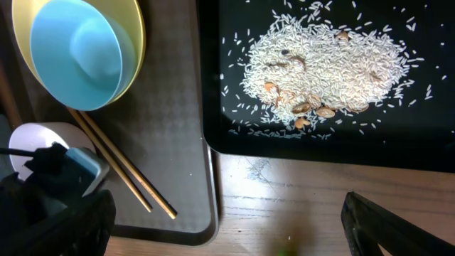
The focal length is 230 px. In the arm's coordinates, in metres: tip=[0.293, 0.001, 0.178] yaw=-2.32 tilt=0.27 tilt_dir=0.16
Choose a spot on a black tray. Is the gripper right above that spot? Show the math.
Black tray: pixel (414, 129)
Spot straight below the gripper: (260, 116)
Gap right in the image ≈ 0.160 m
Gap up in the image ≈ -0.005 m
Image right, in the arm's axes = (cos(yaw), sin(yaw)) = (cos(-2.32), sin(-2.32)) = (-0.681, -0.732)
Image up, in the arm's axes = (-sin(yaw), cos(yaw)) = (0.732, -0.681)
Move = gap right × image right + gap up × image up = 0.160 × (-0.681, -0.732) + (-0.005) × (0.732, -0.681) = (-0.113, -0.114) m
Goal = tip + move = (0.293, 0.001) + (-0.113, -0.114) = (0.180, -0.113) m
Length of the move = √((-0.113)² + (-0.114)²) = 0.161 m
Lined up (within 0.02 m)? 0.161 ≥ 0.02, so no
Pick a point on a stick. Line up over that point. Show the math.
Stick: pixel (124, 176)
Spot straight below the gripper: (260, 116)
Gap right in the image ≈ -0.197 m
Gap up in the image ≈ -0.104 m
Image right, in the arm's axes = (cos(yaw), sin(yaw)) = (cos(-2.32), sin(-2.32)) = (-0.681, -0.732)
Image up, in the arm's axes = (-sin(yaw), cos(yaw)) = (0.732, -0.681)
Move = gap right × image right + gap up × image up = -0.197 × (-0.681, -0.732) + (-0.104) × (0.732, -0.681) = (0.058, 0.215) m
Goal = tip + move = (0.293, 0.001) + (0.058, 0.215) = (0.351, 0.216) m
Length of the move = √(0.058² + 0.215²) = 0.223 m
Lined up to begin with (within 0.02 m)? 0.223 ≥ 0.02, so no
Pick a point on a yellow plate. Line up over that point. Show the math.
Yellow plate: pixel (122, 10)
Spot straight below the gripper: (260, 116)
Gap right in the image ≈ -0.160 m
Gap up in the image ≈ 0.118 m
Image right, in the arm's axes = (cos(yaw), sin(yaw)) = (cos(-2.32), sin(-2.32)) = (-0.681, -0.732)
Image up, in the arm's axes = (-sin(yaw), cos(yaw)) = (0.732, -0.681)
Move = gap right × image right + gap up × image up = -0.160 × (-0.681, -0.732) + 0.118 × (0.732, -0.681) = (0.195, 0.037) m
Goal = tip + move = (0.293, 0.001) + (0.195, 0.037) = (0.488, 0.038) m
Length of the move = √(0.195² + 0.037²) = 0.198 m
Lined up to begin with (within 0.02 m)? 0.198 ≥ 0.02, so no
